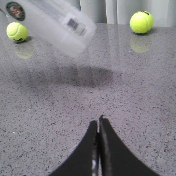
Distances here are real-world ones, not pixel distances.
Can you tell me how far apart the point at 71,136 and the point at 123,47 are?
1.026 feet

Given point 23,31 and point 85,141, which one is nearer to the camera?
point 85,141

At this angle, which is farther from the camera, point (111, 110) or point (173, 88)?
point (173, 88)

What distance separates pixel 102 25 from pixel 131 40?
18.0cm

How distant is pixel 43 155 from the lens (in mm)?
255

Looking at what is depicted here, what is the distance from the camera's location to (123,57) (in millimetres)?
451

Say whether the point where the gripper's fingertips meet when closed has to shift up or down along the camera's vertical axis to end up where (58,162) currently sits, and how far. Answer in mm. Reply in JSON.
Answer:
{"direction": "down", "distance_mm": 69}

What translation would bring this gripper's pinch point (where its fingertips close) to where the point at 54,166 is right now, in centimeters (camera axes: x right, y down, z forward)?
(-5.2, 7.3, 12.2)

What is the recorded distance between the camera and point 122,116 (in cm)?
29.1

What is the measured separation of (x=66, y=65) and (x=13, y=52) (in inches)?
8.24

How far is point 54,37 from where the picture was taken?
29.9 centimetres

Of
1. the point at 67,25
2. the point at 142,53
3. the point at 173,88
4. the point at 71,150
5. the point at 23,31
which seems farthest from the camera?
the point at 23,31

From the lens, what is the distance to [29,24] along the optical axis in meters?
0.296

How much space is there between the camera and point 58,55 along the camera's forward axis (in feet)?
1.675

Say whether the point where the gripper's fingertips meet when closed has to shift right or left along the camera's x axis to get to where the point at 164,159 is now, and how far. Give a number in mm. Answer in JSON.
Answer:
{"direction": "right", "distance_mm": 87}

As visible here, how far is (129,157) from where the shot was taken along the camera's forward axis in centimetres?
7.2

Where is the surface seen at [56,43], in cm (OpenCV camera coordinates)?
(-5.3, -7.6, 30.6)

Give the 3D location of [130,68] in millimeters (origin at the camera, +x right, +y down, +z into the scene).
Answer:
(97, -45, 405)

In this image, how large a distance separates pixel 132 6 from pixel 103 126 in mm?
604

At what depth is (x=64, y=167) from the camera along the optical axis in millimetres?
68

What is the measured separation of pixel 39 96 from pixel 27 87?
5.0 centimetres

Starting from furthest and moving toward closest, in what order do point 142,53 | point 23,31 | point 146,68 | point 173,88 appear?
point 23,31 > point 142,53 > point 146,68 > point 173,88

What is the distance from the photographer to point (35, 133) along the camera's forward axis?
28.9cm

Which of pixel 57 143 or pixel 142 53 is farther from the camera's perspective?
pixel 142 53

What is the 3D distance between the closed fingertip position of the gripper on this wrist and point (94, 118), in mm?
179

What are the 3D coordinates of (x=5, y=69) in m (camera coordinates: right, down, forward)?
(-0.214, -0.049, 0.482)

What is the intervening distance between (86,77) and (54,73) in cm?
8.5
